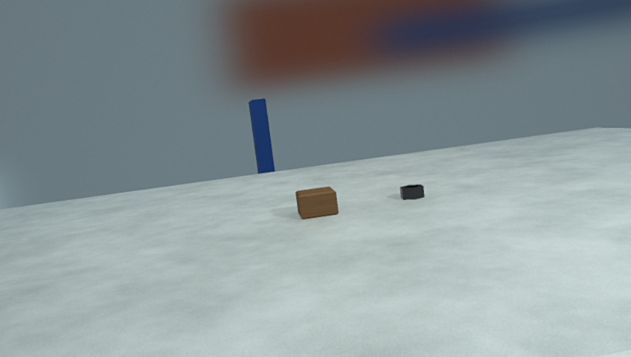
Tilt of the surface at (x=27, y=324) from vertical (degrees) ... 90
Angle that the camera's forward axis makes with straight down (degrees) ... 83
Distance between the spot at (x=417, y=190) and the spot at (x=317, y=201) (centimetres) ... 9.4
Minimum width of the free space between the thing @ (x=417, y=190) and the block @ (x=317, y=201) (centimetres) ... 6.2
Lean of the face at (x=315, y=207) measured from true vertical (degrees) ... 0
